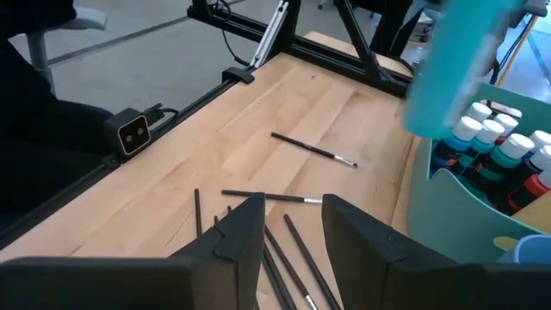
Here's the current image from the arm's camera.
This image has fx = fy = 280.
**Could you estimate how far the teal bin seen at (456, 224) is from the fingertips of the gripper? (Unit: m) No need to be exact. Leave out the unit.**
0.24

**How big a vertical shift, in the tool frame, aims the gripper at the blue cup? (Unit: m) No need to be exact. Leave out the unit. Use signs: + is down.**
0.09

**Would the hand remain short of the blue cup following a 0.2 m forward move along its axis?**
no

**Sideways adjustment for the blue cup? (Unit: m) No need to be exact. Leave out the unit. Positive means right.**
0.20

